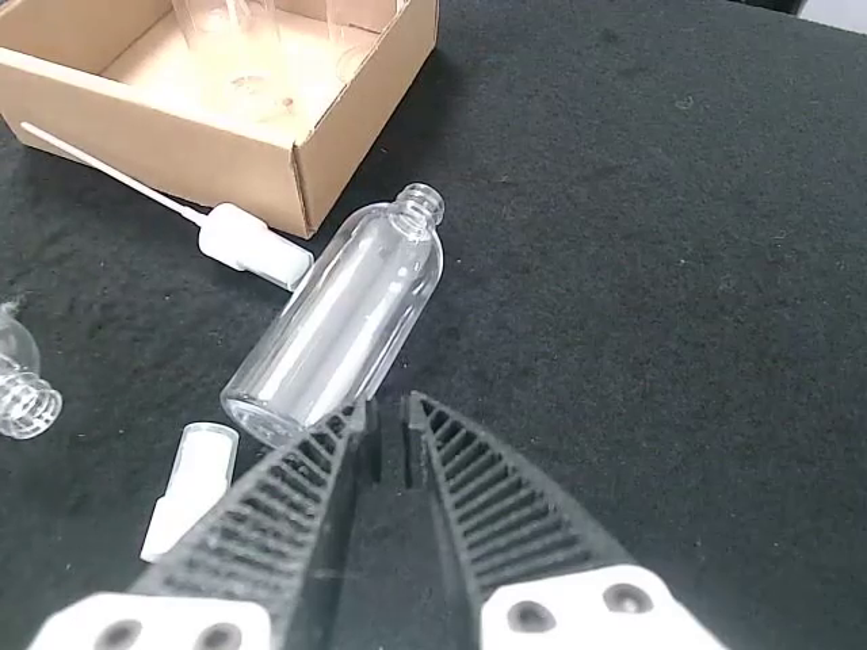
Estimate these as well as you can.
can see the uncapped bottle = Y
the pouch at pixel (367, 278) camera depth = No pouch visible
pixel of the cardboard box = (203, 157)
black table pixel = (652, 270)
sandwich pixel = Not in this picture
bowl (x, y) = Bowl not found
